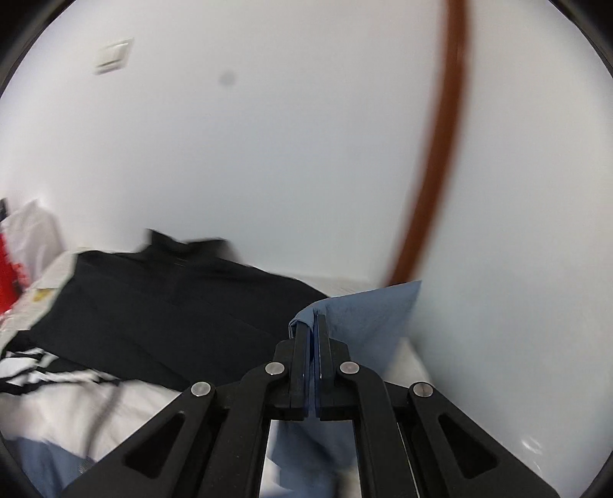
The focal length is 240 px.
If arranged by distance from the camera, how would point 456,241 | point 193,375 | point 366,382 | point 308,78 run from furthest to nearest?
point 456,241, point 308,78, point 193,375, point 366,382

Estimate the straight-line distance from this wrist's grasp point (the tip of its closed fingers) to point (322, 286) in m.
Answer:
0.46

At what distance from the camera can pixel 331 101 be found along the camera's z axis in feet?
1.33

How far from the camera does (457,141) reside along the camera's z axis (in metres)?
0.42

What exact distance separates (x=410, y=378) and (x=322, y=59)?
64.8cm

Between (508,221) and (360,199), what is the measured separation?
33.1 centimetres

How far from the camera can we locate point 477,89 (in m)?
0.33

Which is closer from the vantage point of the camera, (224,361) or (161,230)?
(224,361)

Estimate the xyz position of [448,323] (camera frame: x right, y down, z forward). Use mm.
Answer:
(316, 152, 461)

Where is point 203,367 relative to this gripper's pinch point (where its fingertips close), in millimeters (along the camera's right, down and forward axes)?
(-155, 122, 163)

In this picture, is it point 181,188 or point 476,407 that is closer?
point 476,407

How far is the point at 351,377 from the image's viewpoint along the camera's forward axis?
71 millimetres

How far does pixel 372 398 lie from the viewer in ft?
0.20

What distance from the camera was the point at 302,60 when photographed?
352 mm

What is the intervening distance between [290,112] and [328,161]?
0.13 m

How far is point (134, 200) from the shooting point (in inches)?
18.04

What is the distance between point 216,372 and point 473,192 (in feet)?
1.92

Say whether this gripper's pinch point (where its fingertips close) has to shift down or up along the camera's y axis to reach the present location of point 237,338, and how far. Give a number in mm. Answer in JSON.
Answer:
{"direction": "down", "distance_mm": 95}

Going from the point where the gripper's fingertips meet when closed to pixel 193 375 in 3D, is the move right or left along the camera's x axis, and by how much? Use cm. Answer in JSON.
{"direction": "left", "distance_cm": 16.5}

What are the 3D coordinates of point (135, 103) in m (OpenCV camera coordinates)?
(-0.401, -0.355, 0.344)

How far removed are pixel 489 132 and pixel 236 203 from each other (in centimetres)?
57.8

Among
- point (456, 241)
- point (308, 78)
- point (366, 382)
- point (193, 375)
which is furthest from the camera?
point (456, 241)

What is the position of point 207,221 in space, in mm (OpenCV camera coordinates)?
(-232, -83, 497)

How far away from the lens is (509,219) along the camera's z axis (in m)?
0.32

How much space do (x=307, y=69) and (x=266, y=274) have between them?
454 millimetres

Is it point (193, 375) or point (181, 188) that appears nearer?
point (193, 375)

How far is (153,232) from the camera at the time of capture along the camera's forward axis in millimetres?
498
